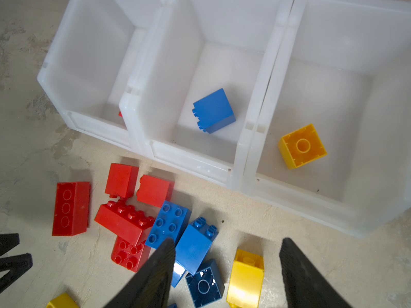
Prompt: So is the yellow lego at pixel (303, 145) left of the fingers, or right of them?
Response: Right, as far as I can tell.

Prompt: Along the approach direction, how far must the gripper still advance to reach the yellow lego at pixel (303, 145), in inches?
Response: 3.8 in ahead.

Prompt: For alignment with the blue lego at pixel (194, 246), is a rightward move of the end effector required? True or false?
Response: False.

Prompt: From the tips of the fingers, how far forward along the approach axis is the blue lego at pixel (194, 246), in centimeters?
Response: Looks like 6.2 cm.

